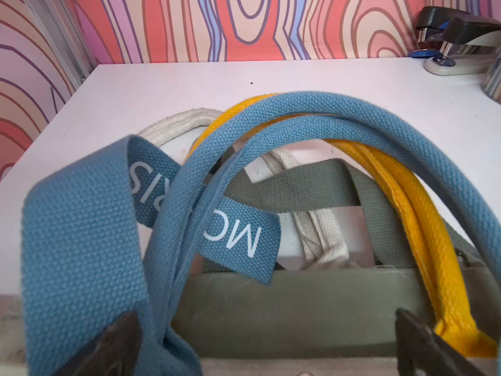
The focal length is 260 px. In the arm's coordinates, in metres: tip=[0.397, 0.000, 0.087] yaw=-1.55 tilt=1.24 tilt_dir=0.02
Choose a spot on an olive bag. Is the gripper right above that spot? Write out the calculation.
Olive bag: pixel (292, 313)
Spot straight below the gripper: (265, 358)
Error right in the picture ≈ 0.015 m
Error up in the picture ≈ 0.019 m
Picture right, in the arm's axes = (cos(yaw), sin(yaw)) = (cos(-1.55), sin(-1.55)) = (0.021, -1.000)
Picture up, in the arm's axes = (-sin(yaw), cos(yaw)) = (1.000, 0.021)
Move = error right * picture right + error up * picture up = 0.015 * (0.021, -1.000) + 0.019 * (1.000, 0.021) = (0.019, -0.015) m
Goal = tip + move = (0.397, 0.000) + (0.019, -0.015) = (0.416, -0.015) m
Distance to move = sqrt(0.019^2 + (-0.015)^2) = 0.024 m
Lined up (within 0.02 m)? 0.024 >= 0.02, so no
